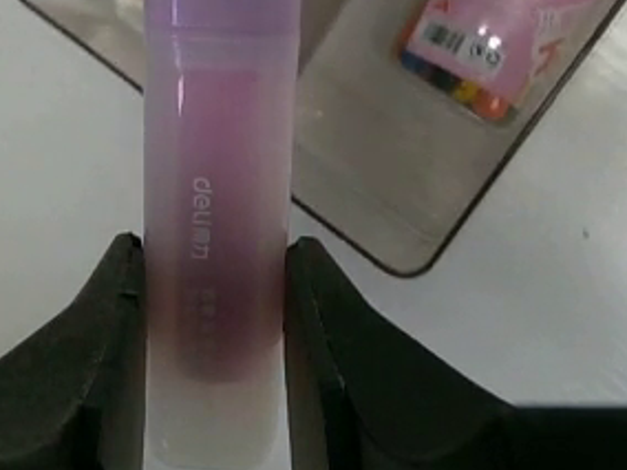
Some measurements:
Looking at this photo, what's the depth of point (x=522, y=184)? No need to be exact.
around 279mm

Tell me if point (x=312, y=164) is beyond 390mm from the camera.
no

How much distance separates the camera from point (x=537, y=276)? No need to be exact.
around 281mm

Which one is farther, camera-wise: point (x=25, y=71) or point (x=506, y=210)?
point (x=25, y=71)

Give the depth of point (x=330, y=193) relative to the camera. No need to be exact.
around 298mm

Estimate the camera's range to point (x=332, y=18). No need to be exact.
around 290mm

